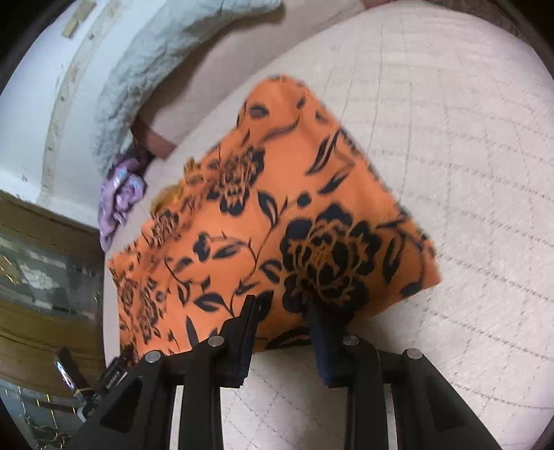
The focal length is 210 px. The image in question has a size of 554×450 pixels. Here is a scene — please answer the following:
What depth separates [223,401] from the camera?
160mm

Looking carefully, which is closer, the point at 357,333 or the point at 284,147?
the point at 357,333

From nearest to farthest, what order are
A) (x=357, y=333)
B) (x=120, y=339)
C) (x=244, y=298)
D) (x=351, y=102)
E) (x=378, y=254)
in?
(x=378, y=254), (x=357, y=333), (x=244, y=298), (x=351, y=102), (x=120, y=339)

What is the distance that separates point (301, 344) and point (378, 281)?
0.235 feet

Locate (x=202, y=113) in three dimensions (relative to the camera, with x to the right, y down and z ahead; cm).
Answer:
(-19.5, -32.5, 43.3)

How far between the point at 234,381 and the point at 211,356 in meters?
0.01

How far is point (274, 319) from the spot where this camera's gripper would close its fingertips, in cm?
1.4

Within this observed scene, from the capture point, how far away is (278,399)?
0.435ft

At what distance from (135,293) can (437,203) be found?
16.66 inches

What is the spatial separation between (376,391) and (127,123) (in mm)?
619

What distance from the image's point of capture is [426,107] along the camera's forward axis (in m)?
0.12

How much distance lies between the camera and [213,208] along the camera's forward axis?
7.56 inches

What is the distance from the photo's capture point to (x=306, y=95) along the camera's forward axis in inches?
6.07

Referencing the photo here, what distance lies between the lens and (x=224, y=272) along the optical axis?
16.7 cm

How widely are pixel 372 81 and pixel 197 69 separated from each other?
1.313ft

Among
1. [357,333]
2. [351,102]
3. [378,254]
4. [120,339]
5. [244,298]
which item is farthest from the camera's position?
[120,339]

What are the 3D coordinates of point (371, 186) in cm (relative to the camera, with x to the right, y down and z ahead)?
(4.7, -3.0, 10.0)

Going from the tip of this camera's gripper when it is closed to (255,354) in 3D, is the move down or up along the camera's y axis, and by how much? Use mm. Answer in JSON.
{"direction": "down", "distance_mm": 57}

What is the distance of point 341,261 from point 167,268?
18.9cm

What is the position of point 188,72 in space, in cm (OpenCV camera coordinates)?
(-21.1, -39.0, 33.4)

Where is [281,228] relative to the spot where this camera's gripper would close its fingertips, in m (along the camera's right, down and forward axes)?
(-0.001, -0.047, 0.018)

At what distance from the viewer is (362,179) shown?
105 millimetres

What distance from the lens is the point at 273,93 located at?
0.18 metres

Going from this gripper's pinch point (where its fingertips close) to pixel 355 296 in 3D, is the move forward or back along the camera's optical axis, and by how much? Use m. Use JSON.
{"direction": "back", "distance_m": 0.029}

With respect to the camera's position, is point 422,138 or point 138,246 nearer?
point 422,138

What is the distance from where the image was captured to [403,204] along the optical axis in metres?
0.12

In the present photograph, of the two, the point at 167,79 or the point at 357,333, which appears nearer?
the point at 357,333
